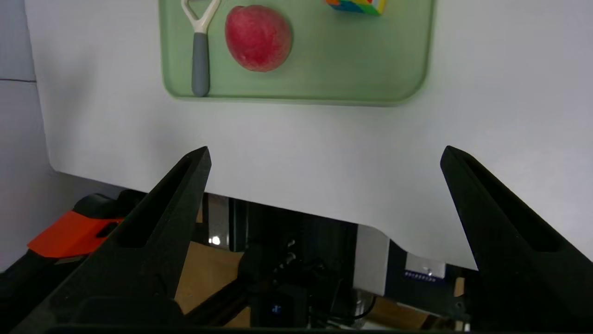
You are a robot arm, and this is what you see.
Pixel (x=289, y=132) is it farther from camera than pixel (x=246, y=50)? True or false? -> True
Compute the depth of pixel (x=308, y=133) in camera coordinates. I need it in cm. -> That's 37.3 centimetres.
Need depth of pixel (x=45, y=141) from the camera. I need it in cm. -> Somewhere near 67.9 centimetres.
Under 20 centimetres from the camera, pixel (x=252, y=49)? True or false? -> False
I need to know: is pixel (x=268, y=64) nearer the camera than pixel (x=152, y=145) is? True or false? -> True
